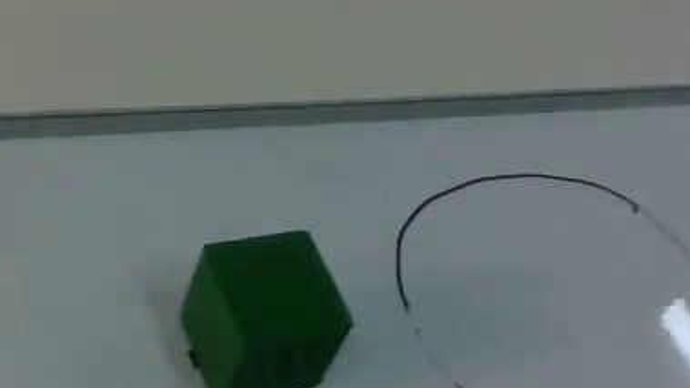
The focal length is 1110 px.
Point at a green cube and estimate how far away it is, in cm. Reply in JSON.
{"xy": [266, 323], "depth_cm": 42.8}
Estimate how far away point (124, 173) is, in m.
0.533
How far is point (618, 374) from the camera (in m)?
0.526
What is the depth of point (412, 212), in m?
0.561
